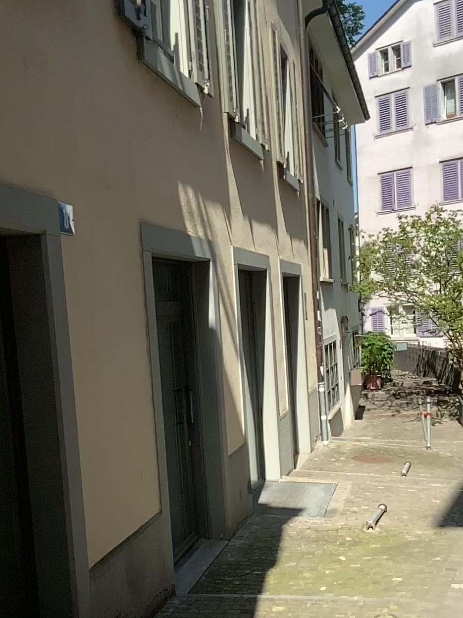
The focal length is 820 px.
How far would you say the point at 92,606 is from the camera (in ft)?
13.6

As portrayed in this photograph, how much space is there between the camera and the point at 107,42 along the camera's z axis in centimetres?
512

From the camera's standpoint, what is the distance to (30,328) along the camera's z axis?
13.1ft

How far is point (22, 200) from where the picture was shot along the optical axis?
3788 millimetres

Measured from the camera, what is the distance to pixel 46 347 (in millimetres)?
3994

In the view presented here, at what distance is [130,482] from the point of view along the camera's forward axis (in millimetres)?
4918

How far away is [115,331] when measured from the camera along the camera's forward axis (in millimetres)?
4914

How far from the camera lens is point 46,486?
3996 millimetres
